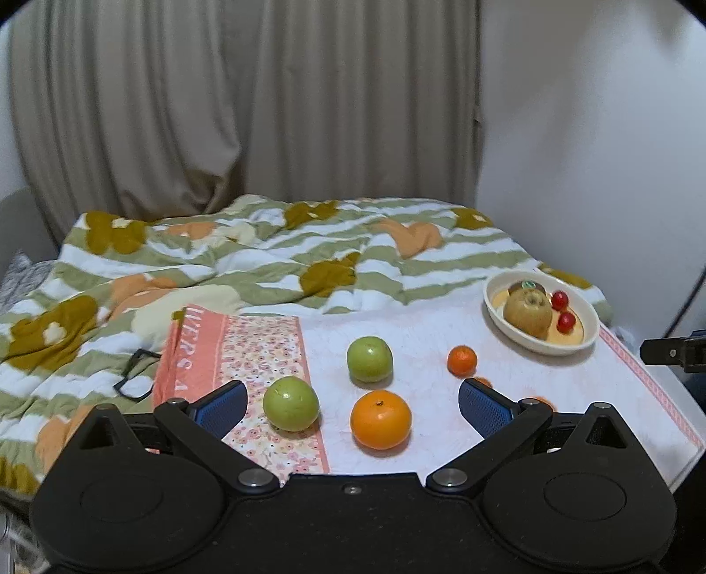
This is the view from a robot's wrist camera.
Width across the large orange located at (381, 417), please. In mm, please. 57 mm
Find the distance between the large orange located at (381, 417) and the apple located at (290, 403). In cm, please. 8.5 cm
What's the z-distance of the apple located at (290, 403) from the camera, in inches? 11.6 in
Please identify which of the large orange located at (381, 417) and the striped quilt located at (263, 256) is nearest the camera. The large orange
